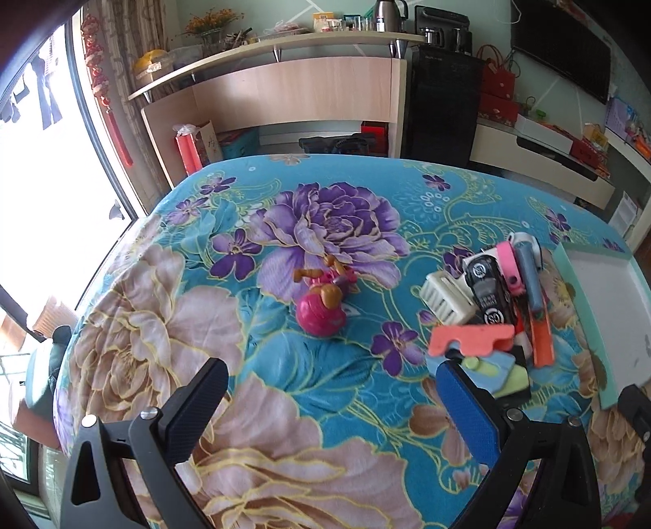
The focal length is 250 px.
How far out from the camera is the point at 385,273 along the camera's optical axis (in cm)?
25.1

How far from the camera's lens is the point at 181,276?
256mm

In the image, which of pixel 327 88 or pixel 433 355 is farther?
pixel 327 88

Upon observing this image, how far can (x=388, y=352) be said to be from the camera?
19.9cm

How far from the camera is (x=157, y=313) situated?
0.750ft

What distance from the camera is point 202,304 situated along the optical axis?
0.774 feet

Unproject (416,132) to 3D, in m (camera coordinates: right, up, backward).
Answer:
(0.435, 0.781, -1.034)

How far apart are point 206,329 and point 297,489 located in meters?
0.165

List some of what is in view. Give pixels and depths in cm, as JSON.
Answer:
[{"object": "pink round toy", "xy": [322, 315], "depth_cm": 18.9}]

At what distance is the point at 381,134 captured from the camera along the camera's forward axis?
3.987ft

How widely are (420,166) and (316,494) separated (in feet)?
1.518

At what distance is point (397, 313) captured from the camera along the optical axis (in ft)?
0.724

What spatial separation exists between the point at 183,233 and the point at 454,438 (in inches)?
15.18

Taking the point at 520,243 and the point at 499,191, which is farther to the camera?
the point at 499,191

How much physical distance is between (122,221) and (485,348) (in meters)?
1.934

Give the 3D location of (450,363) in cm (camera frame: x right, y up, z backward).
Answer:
(5.4, -3.4, -9.9)

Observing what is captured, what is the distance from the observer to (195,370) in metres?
0.196

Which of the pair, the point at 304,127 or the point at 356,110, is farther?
the point at 304,127
